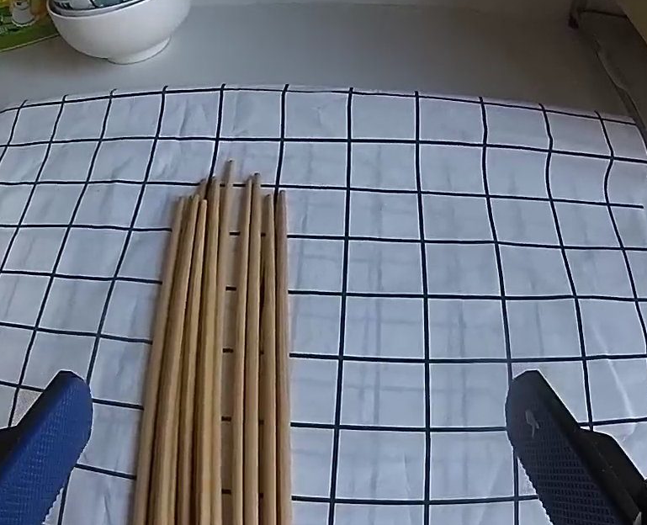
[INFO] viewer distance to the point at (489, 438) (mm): 252
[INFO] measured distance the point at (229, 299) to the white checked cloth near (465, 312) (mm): 138
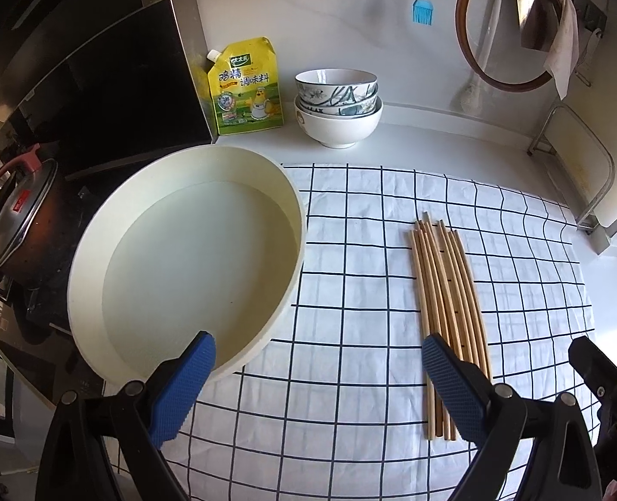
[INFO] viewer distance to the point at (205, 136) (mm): 424
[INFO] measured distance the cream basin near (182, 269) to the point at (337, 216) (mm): 197
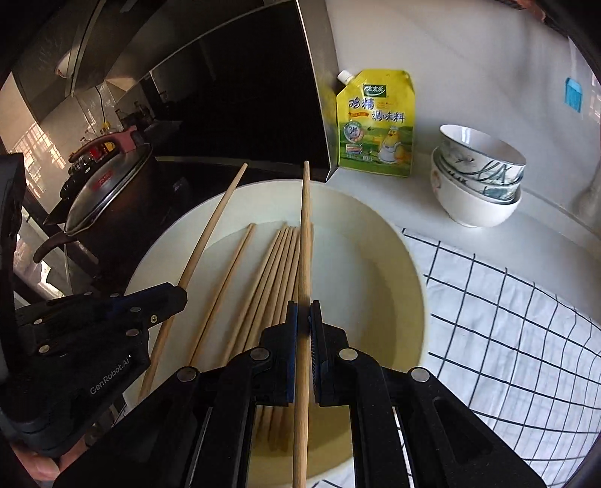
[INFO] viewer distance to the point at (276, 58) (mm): 230
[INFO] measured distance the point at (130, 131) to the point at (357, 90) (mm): 347
